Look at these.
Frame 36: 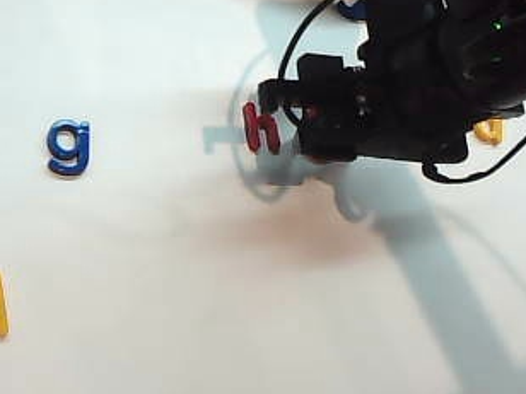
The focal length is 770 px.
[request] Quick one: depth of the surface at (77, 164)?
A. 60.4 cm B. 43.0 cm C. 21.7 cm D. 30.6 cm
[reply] B.
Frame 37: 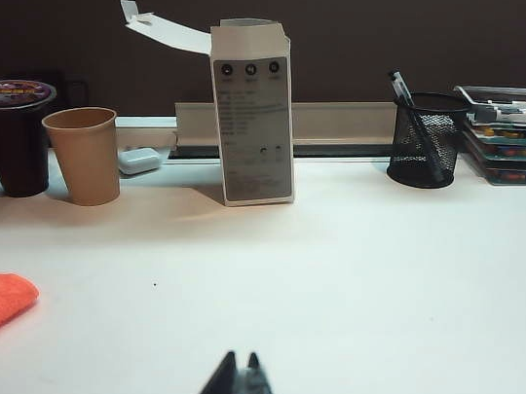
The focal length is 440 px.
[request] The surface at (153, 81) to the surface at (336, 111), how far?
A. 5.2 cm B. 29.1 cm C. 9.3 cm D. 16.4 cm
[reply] B.
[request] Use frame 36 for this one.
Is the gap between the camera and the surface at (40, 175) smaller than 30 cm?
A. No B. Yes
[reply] A.
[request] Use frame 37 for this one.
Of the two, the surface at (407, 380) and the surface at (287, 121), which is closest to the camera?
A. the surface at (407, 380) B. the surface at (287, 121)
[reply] A.
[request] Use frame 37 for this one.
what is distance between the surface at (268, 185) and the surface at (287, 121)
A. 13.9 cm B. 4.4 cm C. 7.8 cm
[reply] C.
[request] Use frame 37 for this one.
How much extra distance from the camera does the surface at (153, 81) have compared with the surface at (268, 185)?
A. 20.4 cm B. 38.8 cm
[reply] A.
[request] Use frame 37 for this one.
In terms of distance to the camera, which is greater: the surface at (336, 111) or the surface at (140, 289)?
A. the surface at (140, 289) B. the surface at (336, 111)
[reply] B.
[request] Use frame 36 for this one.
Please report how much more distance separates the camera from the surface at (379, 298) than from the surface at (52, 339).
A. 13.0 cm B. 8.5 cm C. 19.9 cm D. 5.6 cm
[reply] B.
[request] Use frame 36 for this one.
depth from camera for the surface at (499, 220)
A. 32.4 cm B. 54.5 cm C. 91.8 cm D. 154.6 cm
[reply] B.
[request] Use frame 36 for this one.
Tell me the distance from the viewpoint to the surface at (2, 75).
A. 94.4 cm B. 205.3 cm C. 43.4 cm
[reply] C.
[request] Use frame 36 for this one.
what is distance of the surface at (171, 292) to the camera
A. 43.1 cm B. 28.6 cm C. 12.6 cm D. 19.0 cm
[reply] A.
